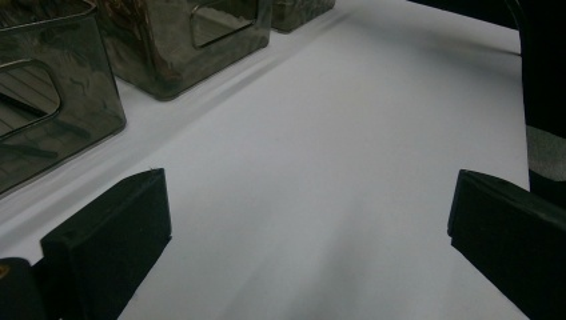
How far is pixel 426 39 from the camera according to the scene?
0.39m

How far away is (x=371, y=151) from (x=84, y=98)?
19.1 centimetres

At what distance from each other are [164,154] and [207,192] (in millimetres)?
43

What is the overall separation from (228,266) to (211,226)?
0.083 feet

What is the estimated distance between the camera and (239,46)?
0.27 m

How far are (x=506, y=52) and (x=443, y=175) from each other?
305mm

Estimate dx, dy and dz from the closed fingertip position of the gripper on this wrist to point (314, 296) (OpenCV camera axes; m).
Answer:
(0.006, 0.059, 0.027)

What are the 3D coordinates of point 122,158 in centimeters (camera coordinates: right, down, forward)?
(-10.2, -0.1, 18.3)

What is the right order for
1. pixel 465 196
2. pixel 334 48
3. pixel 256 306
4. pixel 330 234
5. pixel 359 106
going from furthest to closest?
1. pixel 334 48
2. pixel 359 106
3. pixel 330 234
4. pixel 256 306
5. pixel 465 196

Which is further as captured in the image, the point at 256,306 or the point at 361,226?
the point at 361,226

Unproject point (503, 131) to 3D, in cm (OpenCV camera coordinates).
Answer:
(20.0, -2.6, 26.0)

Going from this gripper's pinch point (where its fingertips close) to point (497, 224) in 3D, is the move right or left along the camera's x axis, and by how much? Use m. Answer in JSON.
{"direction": "right", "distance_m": 0.043}

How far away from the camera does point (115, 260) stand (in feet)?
0.20

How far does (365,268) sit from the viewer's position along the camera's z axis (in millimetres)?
153

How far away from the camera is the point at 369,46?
0.35m

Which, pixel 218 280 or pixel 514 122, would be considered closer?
pixel 218 280

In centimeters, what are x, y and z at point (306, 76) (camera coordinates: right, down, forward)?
(2.3, -8.1, 28.2)

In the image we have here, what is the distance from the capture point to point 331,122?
0.24 meters

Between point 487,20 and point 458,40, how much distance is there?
16.8 centimetres

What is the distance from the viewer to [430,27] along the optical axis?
424mm

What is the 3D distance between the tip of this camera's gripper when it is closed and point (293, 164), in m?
0.09

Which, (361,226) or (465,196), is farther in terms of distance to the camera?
(361,226)

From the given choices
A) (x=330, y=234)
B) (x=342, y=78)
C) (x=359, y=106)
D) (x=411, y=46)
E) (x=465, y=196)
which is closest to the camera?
(x=465, y=196)

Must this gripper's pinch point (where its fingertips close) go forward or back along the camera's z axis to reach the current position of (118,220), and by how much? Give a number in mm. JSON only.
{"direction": "back", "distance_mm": 51}

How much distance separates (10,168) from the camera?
15.0 cm

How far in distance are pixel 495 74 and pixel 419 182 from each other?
9.44 inches

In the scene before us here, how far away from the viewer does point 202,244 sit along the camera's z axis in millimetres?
151
